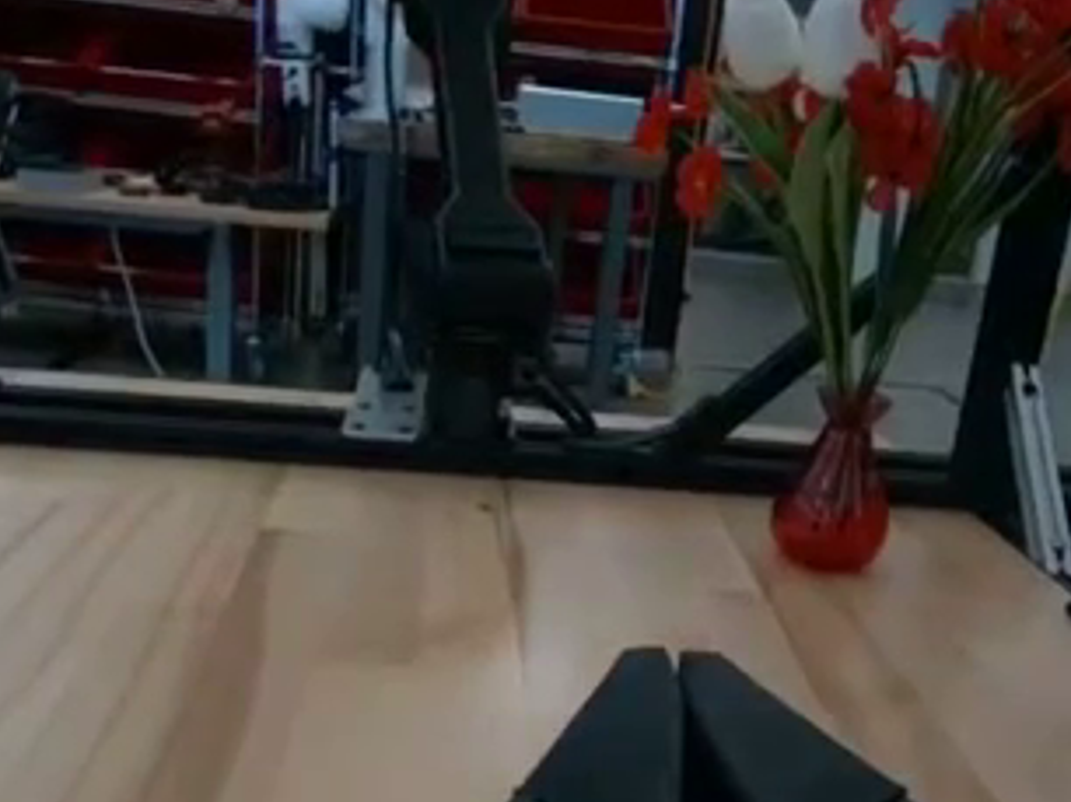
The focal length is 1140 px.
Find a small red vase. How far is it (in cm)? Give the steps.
Pixel: (827, 499)
Edge pixels: (829, 404), (829, 572)
Size in the image = 572 - 404 = 168 px
True size ≈ 9.7 cm
Depth = focal length * true size / size in the image = 1140 * 9.7 / 168 = 65.8 cm
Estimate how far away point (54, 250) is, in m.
3.472
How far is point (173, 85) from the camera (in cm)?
347.7
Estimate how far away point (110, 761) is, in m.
0.410
